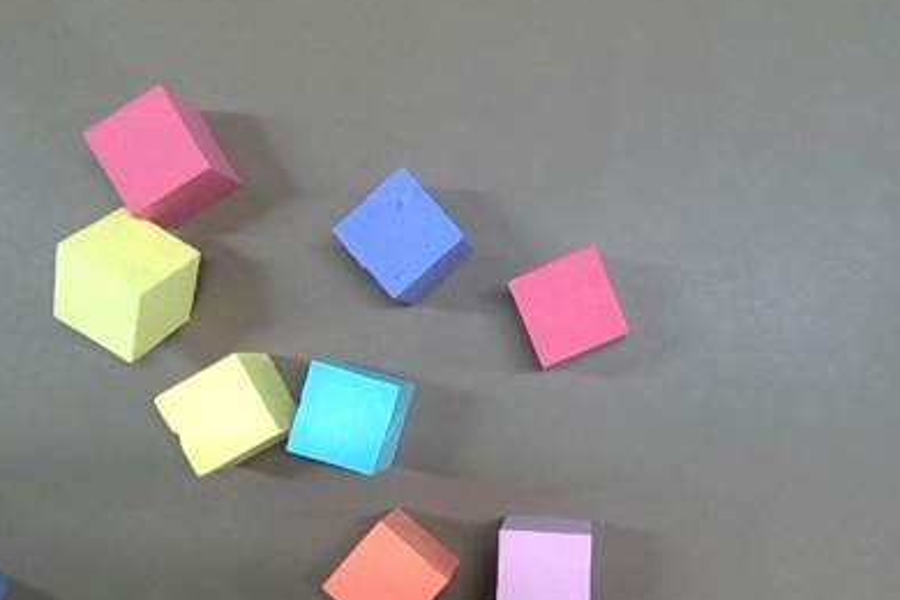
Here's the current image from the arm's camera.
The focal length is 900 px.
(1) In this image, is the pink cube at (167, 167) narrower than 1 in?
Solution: No
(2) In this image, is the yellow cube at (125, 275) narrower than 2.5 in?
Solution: No
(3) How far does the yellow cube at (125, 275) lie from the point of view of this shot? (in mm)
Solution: 545 mm
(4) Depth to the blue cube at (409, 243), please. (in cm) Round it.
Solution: 56 cm
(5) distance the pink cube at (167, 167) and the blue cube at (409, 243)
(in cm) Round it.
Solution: 16 cm
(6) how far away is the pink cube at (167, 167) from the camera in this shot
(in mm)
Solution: 559 mm
